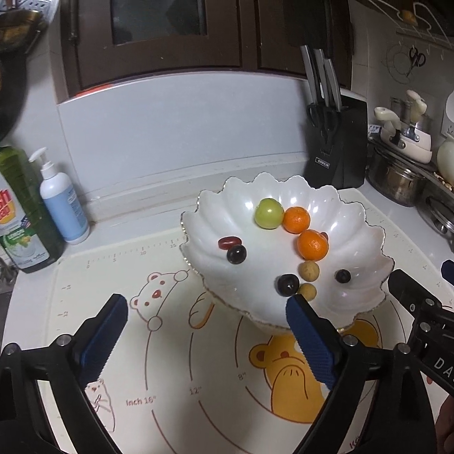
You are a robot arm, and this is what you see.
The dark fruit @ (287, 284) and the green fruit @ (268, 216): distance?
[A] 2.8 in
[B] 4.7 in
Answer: B
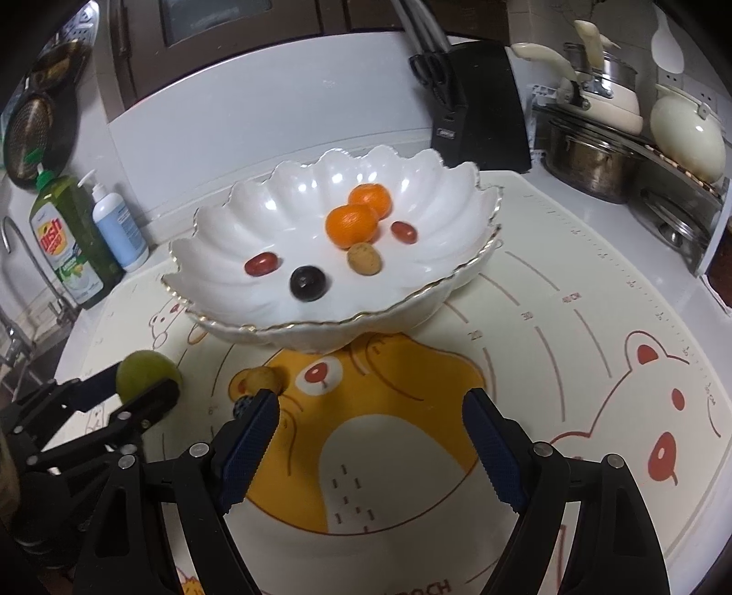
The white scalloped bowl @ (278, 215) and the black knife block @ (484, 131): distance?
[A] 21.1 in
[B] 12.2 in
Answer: B
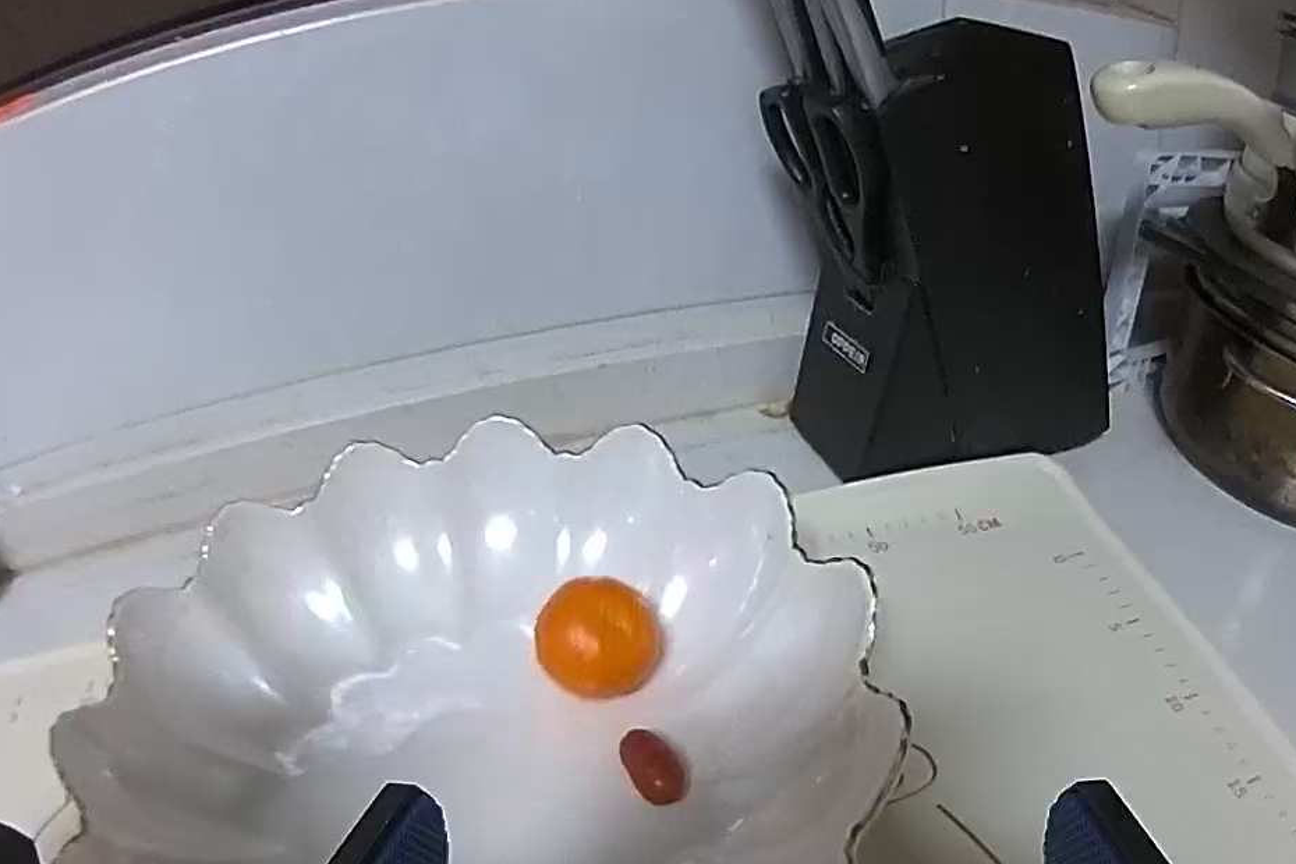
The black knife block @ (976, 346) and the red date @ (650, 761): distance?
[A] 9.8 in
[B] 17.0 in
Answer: A
